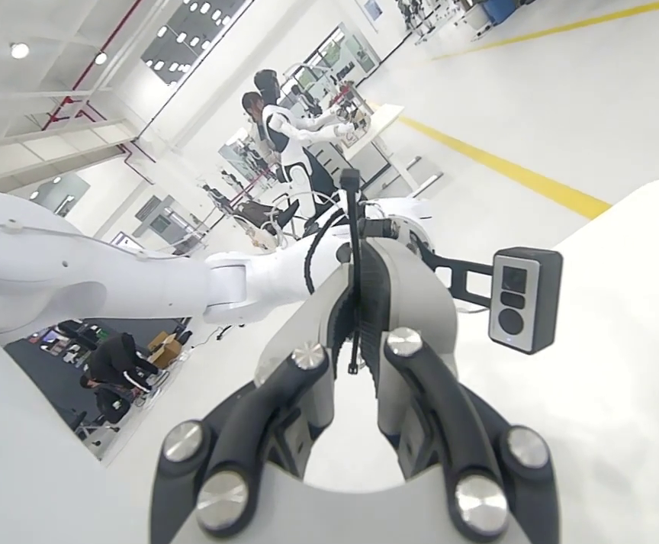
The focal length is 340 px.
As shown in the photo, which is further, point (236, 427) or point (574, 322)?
point (574, 322)

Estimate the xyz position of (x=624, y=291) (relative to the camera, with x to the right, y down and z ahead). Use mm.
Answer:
(425, 27, 457)

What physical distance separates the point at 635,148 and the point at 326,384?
6.784ft

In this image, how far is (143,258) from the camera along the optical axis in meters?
0.43

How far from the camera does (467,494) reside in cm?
5.9

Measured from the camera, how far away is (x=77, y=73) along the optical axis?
581.3 cm

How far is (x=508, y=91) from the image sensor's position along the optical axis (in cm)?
285.6

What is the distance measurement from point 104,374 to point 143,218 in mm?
3117

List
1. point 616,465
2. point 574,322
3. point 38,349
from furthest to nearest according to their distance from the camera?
point 38,349 → point 574,322 → point 616,465

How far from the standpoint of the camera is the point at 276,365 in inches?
3.54

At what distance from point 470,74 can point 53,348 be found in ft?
18.95

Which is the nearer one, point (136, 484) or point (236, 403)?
point (236, 403)

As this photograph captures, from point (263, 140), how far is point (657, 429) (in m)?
2.92

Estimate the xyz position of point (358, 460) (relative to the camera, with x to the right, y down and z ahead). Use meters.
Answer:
(0.058, 0.349, 0.640)

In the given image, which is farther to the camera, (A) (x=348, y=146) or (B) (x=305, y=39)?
(B) (x=305, y=39)

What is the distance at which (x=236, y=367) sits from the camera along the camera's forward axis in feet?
10.31

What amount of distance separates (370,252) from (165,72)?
746.6cm

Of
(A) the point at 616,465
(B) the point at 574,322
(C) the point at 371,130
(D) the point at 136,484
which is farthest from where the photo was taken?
(D) the point at 136,484

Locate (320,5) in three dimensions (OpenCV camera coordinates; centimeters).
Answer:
(-12.9, -467.6, 581.5)

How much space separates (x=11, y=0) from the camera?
4187 mm

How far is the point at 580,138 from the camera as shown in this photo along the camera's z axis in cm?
177.1

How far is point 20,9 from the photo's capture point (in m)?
4.35

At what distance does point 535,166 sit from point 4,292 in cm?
227.2
